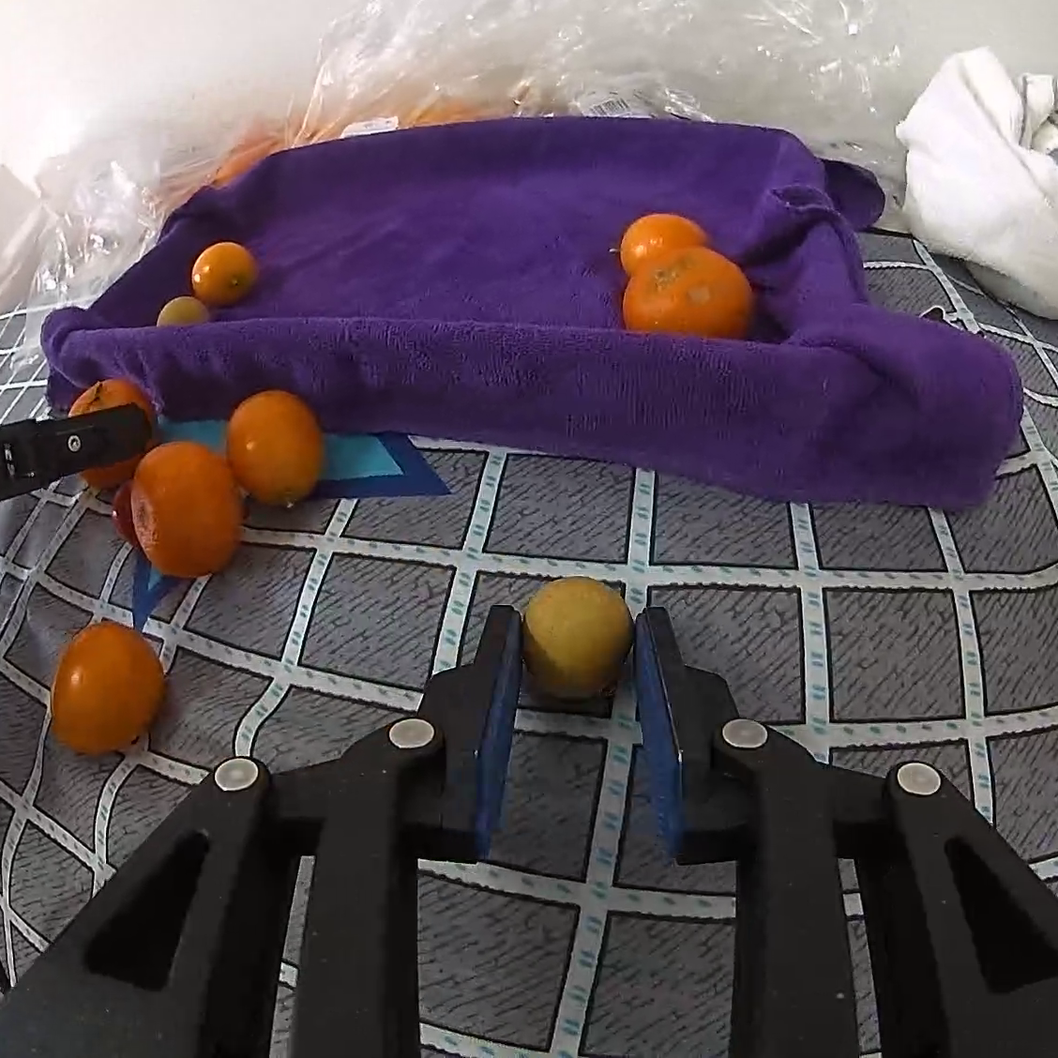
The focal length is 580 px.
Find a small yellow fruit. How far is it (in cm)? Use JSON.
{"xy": [577, 637], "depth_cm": 10.7}
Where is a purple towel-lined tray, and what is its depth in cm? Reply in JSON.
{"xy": [474, 234], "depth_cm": 25.3}
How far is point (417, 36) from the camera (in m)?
0.32
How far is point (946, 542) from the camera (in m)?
0.14
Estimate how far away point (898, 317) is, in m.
0.14
